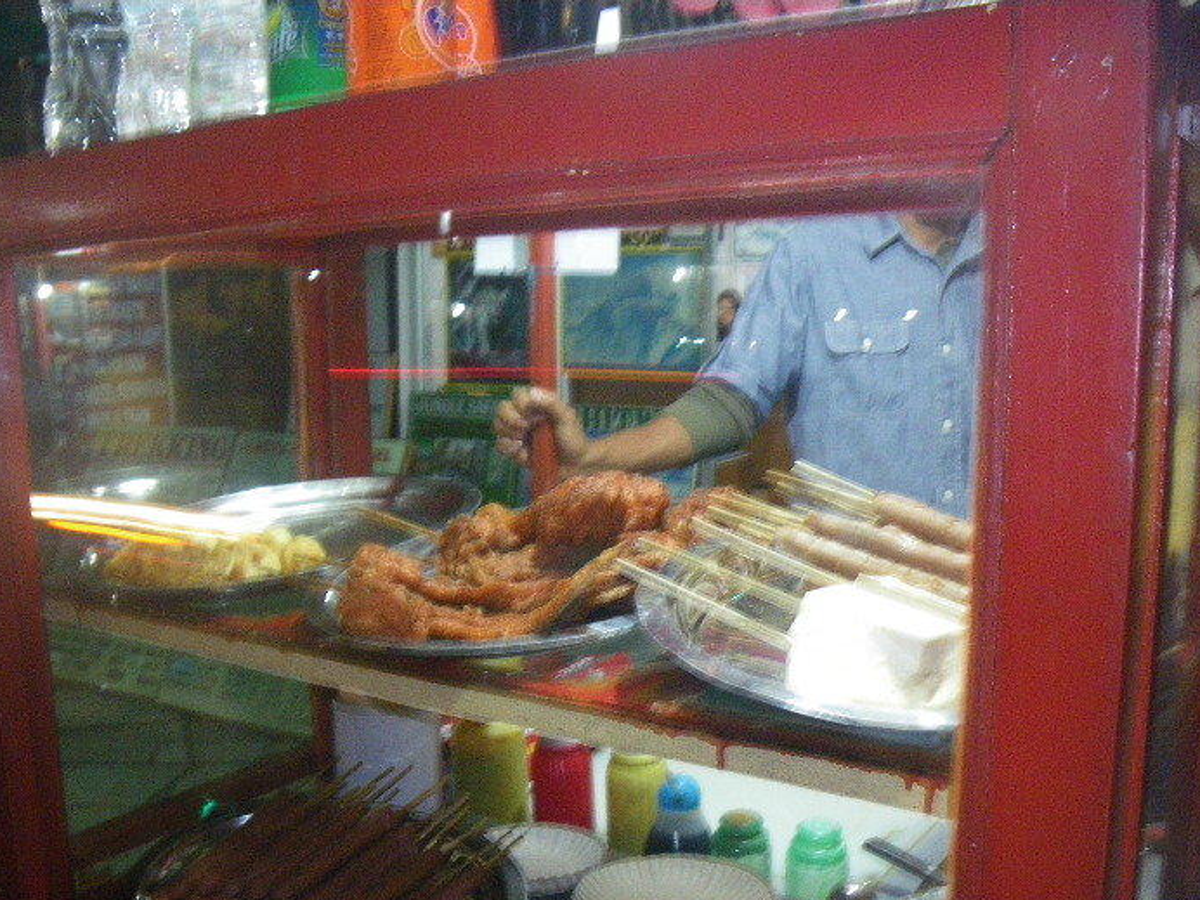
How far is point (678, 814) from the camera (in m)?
1.115
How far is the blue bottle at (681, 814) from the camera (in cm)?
114.6
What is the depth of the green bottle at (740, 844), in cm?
110.5
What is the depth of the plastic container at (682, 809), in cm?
114.6
